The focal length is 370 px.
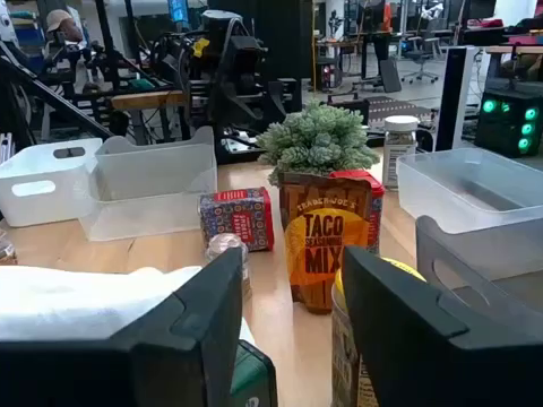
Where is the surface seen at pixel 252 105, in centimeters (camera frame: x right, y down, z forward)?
(-3.0, -15.2, 57.1)

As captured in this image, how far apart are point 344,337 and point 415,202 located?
1.011 ft

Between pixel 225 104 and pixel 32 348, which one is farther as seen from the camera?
pixel 225 104

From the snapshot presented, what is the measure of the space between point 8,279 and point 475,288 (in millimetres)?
323

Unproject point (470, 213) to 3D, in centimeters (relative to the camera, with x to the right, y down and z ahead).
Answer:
(19.3, 0.9, 36.7)

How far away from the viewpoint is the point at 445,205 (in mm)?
406

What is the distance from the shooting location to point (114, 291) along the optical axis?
0.785 feet

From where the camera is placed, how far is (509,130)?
3.054 metres

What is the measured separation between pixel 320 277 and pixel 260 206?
123 mm

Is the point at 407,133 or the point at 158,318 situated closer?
the point at 158,318

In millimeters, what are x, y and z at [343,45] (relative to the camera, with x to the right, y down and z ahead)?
(780, -1724, 4034)

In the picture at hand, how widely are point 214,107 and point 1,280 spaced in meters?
0.366

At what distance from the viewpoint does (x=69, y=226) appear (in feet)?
1.674

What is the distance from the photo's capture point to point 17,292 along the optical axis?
23.4cm

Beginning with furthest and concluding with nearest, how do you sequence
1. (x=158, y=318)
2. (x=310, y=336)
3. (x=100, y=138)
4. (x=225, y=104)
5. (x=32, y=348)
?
(x=100, y=138) → (x=225, y=104) → (x=310, y=336) → (x=158, y=318) → (x=32, y=348)

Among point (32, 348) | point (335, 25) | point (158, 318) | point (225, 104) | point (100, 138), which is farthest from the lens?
point (335, 25)

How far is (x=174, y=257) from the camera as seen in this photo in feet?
1.299

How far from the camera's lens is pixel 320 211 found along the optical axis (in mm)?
308

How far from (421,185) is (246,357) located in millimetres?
329

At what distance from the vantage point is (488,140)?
3263mm

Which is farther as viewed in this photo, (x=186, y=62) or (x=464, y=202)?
(x=186, y=62)

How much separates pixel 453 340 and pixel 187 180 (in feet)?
1.887

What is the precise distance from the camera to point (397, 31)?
4097 mm
